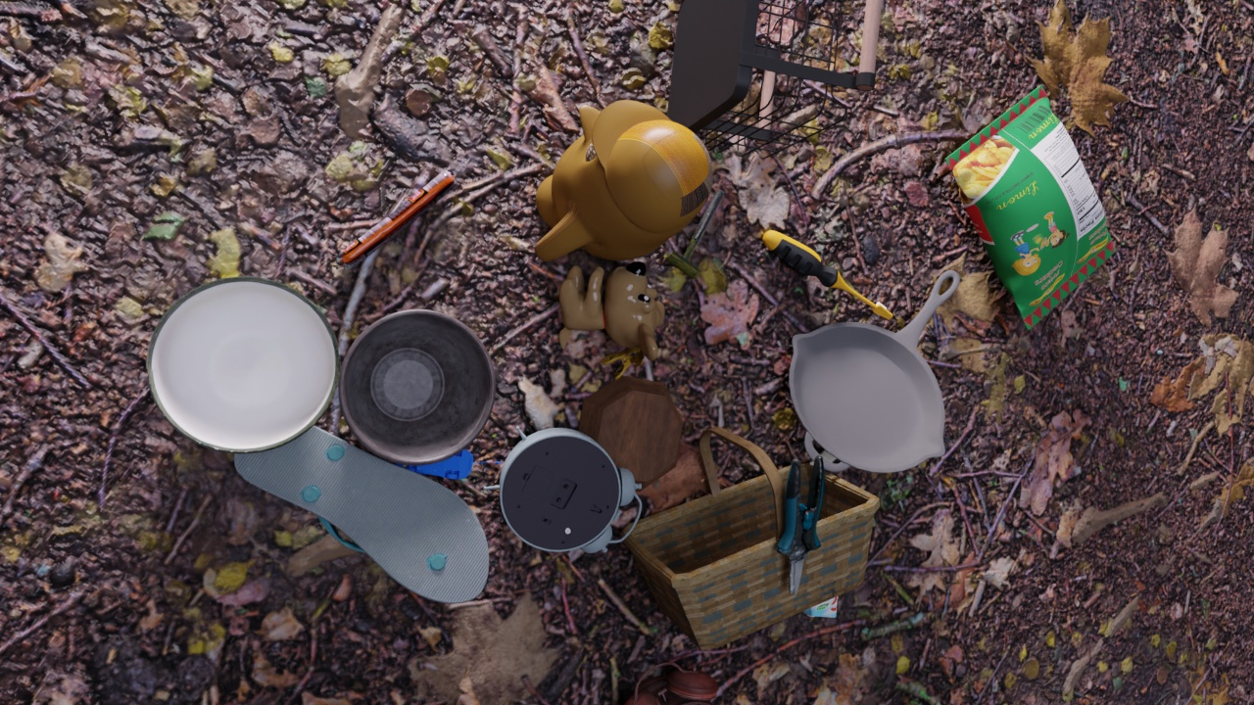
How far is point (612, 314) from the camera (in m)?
0.884
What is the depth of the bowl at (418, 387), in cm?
86.4
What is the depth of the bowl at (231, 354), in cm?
79.8
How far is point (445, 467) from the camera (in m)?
0.892
